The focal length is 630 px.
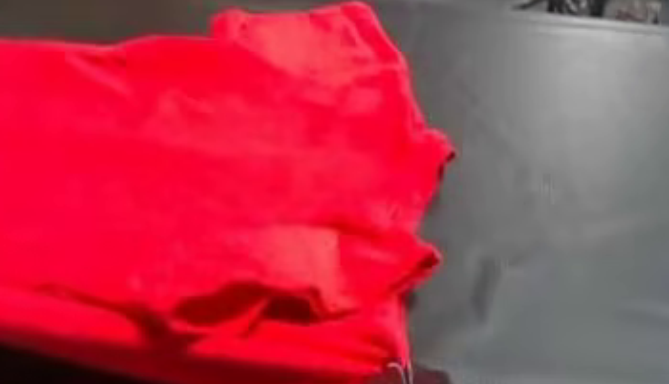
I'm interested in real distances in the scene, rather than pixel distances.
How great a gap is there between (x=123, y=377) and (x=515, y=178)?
24.5 cm

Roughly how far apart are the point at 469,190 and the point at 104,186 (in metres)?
0.207

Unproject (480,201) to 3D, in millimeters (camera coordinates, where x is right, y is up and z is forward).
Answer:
(86, -6, 364)

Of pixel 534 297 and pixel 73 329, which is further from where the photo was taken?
pixel 534 297

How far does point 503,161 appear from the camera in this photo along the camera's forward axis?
0.396 m

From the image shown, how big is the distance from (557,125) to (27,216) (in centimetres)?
33.1

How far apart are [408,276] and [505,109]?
20.7 cm

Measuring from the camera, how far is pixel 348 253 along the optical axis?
29.6 centimetres

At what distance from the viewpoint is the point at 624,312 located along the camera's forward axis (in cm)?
29.2

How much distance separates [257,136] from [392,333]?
0.581 feet

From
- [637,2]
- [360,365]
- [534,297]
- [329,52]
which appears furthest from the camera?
[637,2]

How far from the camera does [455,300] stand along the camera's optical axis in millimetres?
301

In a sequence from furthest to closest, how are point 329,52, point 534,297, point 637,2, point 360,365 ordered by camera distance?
1. point 637,2
2. point 329,52
3. point 534,297
4. point 360,365

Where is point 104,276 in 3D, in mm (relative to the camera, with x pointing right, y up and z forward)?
(-102, -38, 285)

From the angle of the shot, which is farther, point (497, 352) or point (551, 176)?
point (551, 176)

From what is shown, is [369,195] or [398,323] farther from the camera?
[369,195]

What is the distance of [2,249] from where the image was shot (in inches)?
12.20

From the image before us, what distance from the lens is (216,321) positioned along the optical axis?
0.857 ft

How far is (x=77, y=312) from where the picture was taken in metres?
0.262

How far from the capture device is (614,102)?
45.4cm

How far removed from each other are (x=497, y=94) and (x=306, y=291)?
0.876 feet

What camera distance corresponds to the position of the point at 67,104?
16.83 inches

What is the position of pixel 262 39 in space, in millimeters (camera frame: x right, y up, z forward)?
(-53, 115, 487)
